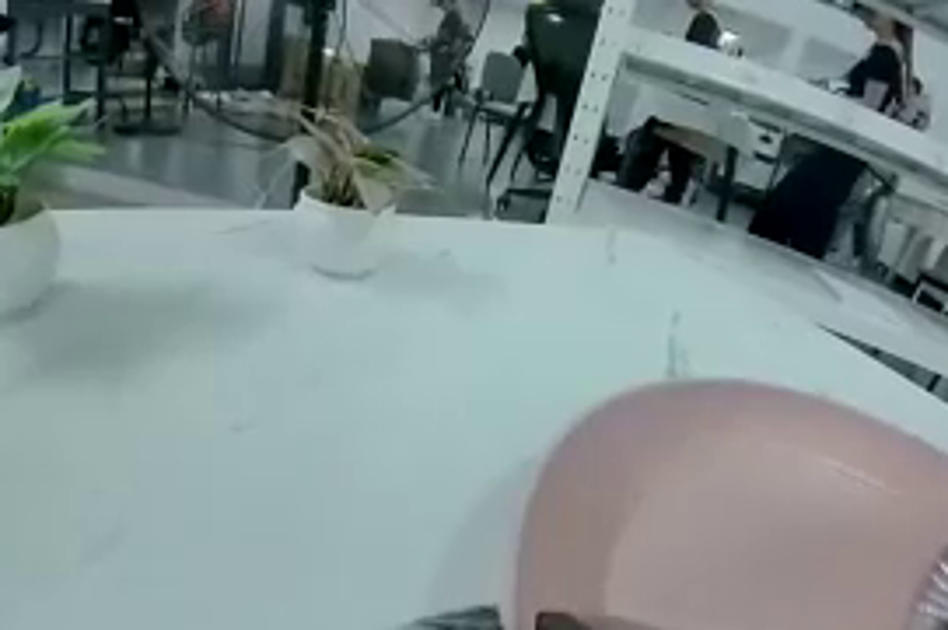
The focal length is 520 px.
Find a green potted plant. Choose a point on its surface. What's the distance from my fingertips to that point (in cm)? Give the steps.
Where the fingertips would meet: at (553, 604), depth ≈ 11.0 cm
Green potted plant: at (355, 183), depth ≈ 24.8 cm
Ahead = object depth − fingertip depth = 24.8 − 11.0 = 13.8 cm
Right of the fingertips ≈ -8.9 cm
Down from the fingertips ≈ -14.3 cm
Total distance = √(ahead² + right² + down²) = √(13.8² + (-8.9)² + (-14.3)²) = 21.8 cm
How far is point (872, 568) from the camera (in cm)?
16.5
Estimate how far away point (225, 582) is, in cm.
11.9
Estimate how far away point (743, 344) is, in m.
0.366
